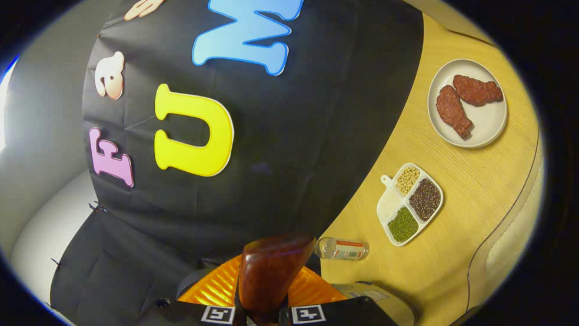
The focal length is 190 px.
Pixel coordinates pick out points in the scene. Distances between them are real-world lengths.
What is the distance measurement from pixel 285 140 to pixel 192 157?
0.978 ft

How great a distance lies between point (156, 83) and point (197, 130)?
25.1 centimetres

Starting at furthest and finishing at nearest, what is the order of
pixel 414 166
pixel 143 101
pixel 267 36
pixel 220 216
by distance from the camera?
1. pixel 220 216
2. pixel 143 101
3. pixel 267 36
4. pixel 414 166

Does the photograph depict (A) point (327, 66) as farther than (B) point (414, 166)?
Yes

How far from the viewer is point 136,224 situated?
2.237 feet

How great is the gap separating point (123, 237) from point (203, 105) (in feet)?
3.133

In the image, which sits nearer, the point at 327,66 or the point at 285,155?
the point at 327,66

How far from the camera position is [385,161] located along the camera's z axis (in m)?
0.495

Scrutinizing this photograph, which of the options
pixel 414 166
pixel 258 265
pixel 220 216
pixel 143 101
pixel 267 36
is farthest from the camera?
pixel 220 216

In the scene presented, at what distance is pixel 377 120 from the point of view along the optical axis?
0.512m

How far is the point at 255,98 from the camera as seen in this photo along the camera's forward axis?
0.493 metres

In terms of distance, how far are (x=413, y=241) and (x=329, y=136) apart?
38.6 cm

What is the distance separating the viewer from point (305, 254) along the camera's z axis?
72 millimetres

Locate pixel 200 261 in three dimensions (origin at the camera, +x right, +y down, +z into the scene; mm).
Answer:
(-400, 521, 689)

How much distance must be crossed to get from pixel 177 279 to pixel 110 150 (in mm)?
787

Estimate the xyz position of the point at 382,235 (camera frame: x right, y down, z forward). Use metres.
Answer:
(0.237, 0.194, 0.391)

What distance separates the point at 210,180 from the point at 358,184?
19.62 inches

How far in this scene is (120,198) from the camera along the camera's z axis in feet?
2.083

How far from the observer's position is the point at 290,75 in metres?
0.467

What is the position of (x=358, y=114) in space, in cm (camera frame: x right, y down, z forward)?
(20.4, -16.0, 50.7)

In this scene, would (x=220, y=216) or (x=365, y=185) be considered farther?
(x=220, y=216)

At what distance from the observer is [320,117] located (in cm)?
51.5

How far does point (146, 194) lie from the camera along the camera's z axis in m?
0.619
